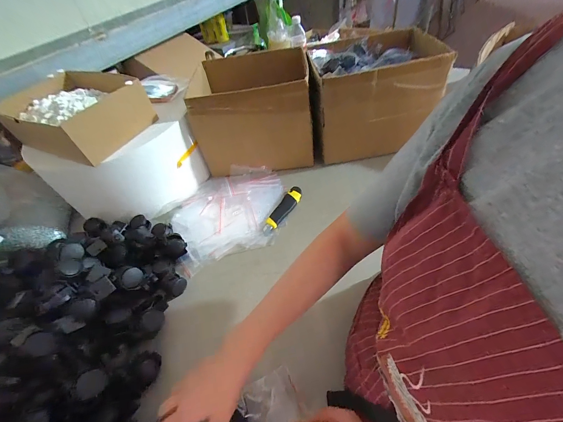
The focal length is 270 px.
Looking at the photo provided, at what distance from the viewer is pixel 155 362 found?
461mm

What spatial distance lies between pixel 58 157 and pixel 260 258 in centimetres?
53.7

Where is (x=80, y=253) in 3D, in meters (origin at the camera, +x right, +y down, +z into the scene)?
(-0.409, 0.087, 0.544)

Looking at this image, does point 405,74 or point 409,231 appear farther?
point 405,74

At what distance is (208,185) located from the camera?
77.1cm

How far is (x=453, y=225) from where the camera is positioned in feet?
0.72

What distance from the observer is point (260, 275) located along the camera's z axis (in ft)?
1.89

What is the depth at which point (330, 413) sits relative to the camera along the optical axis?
354mm

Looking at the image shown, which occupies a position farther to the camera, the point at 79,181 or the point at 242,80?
the point at 242,80

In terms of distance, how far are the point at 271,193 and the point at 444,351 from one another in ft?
1.88

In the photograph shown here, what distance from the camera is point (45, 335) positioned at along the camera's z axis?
39.8 cm

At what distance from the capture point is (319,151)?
2.370 ft

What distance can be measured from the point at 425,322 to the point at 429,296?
0.067ft

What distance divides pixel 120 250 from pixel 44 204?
1.105 ft

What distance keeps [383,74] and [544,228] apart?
1.816 feet

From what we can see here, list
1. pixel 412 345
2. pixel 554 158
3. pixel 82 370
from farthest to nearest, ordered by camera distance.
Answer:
pixel 82 370 > pixel 412 345 > pixel 554 158

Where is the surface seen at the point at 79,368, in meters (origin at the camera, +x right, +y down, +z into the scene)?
(-0.298, 0.232, 0.395)

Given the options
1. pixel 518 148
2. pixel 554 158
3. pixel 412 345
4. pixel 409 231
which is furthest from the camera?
pixel 409 231

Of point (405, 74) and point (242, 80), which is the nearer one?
point (405, 74)

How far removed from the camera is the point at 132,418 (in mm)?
392

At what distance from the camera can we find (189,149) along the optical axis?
0.71 meters

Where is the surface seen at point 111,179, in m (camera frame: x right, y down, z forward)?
(-0.392, -0.074, 0.616)
